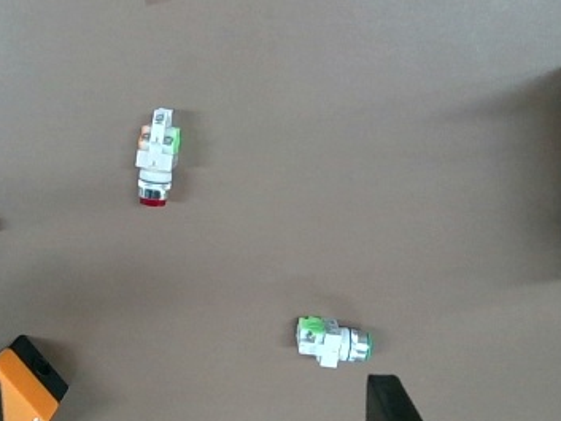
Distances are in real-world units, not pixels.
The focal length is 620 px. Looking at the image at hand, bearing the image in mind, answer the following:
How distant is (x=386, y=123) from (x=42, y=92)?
0.992ft

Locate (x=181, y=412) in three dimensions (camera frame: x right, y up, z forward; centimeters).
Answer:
(-9.5, -19.1, 59.5)

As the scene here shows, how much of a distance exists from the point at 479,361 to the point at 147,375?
1.005ft

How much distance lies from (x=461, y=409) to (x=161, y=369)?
0.281 m

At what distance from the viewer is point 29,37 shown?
508 mm

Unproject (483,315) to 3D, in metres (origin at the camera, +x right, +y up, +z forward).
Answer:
(0.181, -0.093, 0.579)

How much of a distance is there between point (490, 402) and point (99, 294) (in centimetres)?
37.4

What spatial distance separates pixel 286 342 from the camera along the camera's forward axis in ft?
1.905

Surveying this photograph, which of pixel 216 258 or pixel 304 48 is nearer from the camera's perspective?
pixel 304 48

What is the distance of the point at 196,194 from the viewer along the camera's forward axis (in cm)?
54.6

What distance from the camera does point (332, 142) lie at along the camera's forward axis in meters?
0.538

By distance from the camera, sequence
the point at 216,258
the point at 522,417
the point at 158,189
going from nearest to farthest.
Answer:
1. the point at 158,189
2. the point at 216,258
3. the point at 522,417

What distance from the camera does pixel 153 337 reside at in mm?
576

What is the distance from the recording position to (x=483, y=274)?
57.0cm

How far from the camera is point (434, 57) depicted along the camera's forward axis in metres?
0.524

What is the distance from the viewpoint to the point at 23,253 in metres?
0.554

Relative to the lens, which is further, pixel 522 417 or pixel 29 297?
pixel 522 417

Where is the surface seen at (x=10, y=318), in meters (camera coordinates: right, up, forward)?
(-0.255, -0.102, 0.568)

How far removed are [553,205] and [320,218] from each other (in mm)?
203

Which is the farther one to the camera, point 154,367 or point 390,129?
point 154,367

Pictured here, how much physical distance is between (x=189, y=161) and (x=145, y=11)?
13.4 centimetres

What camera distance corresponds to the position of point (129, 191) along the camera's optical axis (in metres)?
0.543

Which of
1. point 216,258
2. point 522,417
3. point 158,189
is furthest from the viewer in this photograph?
point 522,417
